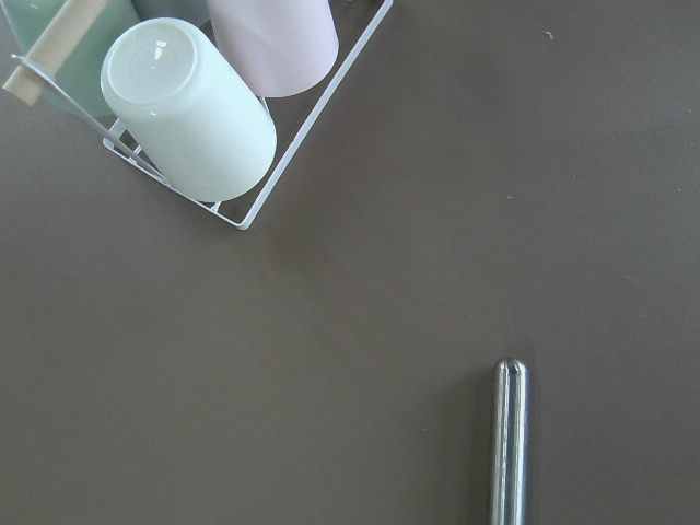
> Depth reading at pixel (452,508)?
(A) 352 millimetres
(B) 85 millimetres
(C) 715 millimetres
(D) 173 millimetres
A
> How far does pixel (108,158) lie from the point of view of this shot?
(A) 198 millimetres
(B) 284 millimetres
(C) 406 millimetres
C
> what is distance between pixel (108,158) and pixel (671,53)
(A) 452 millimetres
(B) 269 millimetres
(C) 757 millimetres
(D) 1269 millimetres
A
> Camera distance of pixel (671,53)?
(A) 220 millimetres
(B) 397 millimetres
B
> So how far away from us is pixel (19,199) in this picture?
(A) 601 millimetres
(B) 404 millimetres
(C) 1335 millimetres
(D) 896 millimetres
B
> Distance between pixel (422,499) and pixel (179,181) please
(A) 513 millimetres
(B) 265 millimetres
B
